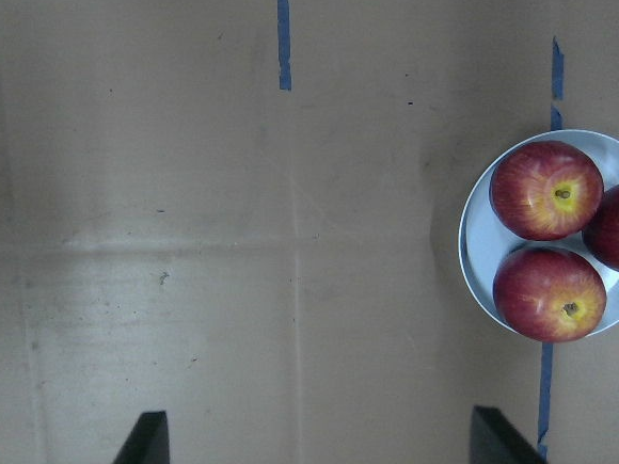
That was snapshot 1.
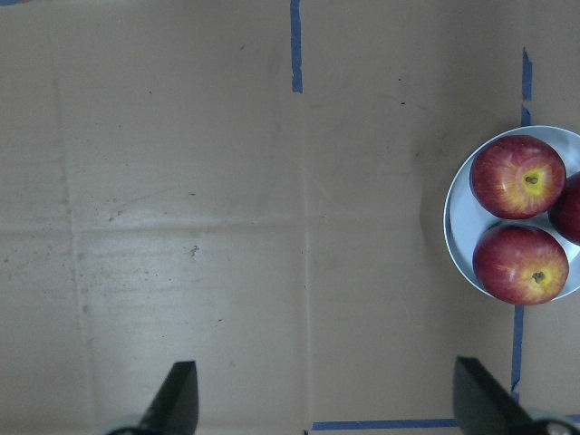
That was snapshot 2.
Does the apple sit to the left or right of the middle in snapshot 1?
right
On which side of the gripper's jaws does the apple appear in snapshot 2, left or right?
right
